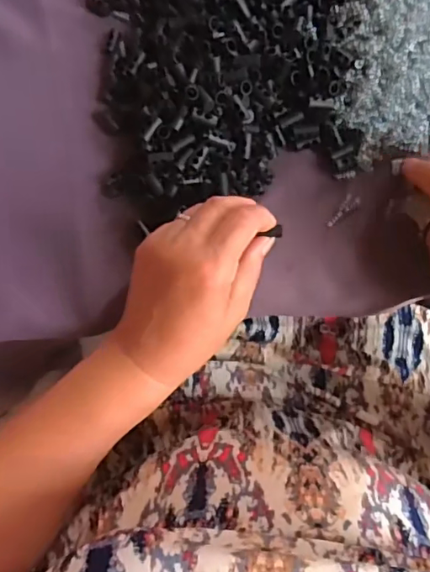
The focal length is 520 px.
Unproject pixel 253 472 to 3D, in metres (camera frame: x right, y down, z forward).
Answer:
(0.024, 0.118, 0.325)

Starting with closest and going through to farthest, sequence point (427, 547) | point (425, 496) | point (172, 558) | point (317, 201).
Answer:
point (172, 558), point (427, 547), point (425, 496), point (317, 201)

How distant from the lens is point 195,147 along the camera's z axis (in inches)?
14.33

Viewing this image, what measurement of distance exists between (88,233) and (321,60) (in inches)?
8.04

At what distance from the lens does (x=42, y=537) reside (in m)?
0.32

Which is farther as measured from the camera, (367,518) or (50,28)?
(50,28)

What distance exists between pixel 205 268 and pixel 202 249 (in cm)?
1.2

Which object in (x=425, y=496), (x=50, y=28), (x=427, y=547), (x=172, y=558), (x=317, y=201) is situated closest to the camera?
(x=172, y=558)

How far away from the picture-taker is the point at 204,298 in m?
0.31

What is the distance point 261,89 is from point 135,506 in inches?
11.57

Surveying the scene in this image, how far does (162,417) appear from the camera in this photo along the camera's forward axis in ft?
1.45

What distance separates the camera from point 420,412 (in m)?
0.45

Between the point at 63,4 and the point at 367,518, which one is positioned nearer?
the point at 367,518

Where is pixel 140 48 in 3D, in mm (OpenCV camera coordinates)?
(-54, -174, 390)

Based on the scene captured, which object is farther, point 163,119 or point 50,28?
point 50,28

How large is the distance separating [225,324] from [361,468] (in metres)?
0.13

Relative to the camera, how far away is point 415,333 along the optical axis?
18.70 inches

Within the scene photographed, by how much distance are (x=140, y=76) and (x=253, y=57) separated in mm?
83

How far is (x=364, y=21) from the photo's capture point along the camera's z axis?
0.37 metres

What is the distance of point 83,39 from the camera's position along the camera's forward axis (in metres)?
0.41

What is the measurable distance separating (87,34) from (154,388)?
0.921 feet

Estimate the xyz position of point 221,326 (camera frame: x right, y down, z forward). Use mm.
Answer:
(4, 26, 328)

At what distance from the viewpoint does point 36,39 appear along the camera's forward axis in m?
0.42
